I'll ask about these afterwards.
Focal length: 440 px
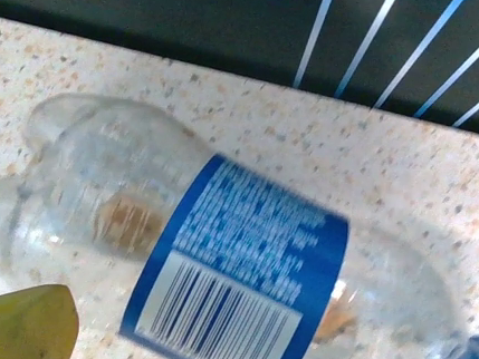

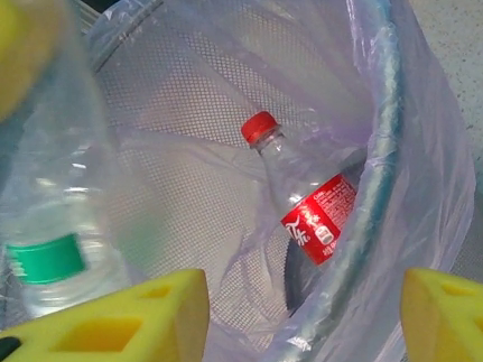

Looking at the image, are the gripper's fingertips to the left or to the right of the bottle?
Left
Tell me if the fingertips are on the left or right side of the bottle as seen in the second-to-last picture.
Right
